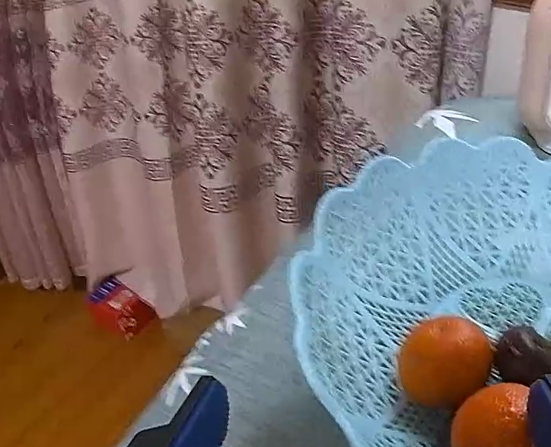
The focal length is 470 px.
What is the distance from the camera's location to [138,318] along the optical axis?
124.8cm

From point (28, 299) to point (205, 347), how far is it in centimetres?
145.8

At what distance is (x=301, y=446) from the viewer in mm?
168

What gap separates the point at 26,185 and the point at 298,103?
0.918 m

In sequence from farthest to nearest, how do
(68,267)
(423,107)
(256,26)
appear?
(68,267) > (256,26) > (423,107)

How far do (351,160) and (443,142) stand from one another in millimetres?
476

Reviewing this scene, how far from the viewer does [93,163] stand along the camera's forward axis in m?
1.103

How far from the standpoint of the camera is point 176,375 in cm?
21.1

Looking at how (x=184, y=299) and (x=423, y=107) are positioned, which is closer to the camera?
(x=423, y=107)

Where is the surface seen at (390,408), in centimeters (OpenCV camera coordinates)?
(4.3, 7.1, 16.6)

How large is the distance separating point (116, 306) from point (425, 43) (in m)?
1.027

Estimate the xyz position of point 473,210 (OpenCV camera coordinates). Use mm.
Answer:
(109, -8, 243)

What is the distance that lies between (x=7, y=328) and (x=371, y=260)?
4.812 ft

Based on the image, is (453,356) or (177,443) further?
(453,356)

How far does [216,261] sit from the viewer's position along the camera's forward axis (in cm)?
92.5

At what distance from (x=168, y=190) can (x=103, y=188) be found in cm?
25.2

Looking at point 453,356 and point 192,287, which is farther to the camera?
point 192,287

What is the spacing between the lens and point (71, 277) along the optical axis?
4.681ft

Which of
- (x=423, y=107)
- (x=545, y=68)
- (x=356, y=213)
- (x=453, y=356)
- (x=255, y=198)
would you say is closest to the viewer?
(x=453, y=356)

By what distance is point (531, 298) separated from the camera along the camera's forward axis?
21.8cm

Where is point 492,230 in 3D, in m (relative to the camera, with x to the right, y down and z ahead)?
(0.120, 0.003, 0.241)

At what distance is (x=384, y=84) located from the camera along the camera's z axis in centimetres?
62.0

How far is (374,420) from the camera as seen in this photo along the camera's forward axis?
150 millimetres
